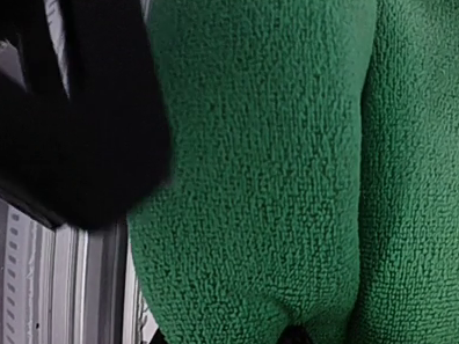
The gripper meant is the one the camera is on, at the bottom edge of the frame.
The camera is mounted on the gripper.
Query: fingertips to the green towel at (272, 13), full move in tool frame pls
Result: 0.7 cm to the right, 7.6 cm up and 1.1 cm forward
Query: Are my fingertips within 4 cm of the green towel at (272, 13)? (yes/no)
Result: no
